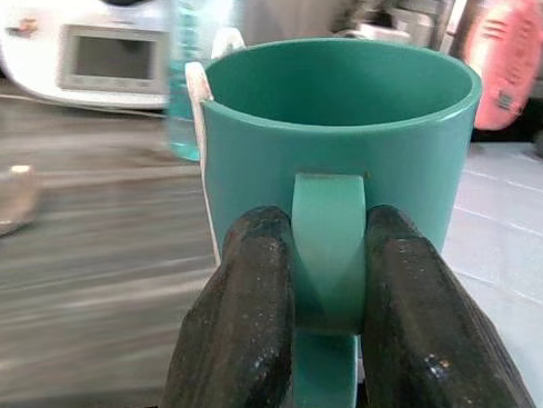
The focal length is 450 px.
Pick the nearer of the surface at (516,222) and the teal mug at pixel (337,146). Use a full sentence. Of the surface at (516,222) and the teal mug at pixel (337,146), nearest the camera position is the teal mug at pixel (337,146).
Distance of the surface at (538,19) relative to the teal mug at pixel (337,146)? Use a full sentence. From the teal mug at pixel (337,146) to the surface at (538,19) it is 52.9 centimetres.
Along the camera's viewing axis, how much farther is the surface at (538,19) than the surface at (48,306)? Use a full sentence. From the viewpoint, the surface at (538,19) is farther than the surface at (48,306) by approximately 24.5 centimetres.
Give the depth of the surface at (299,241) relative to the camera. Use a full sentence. Looking through the camera, the surface at (299,241) is about 8.3 centimetres away.
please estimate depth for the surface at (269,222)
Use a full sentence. The z-distance from the camera to the surface at (269,222) is 8.4 centimetres.
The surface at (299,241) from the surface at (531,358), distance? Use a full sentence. From the surface at (299,241) to the surface at (531,358) it is 22.7 centimetres.
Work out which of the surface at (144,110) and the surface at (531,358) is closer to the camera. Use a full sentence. Of the two, the surface at (144,110) and the surface at (531,358), the one nearest the camera is the surface at (531,358).
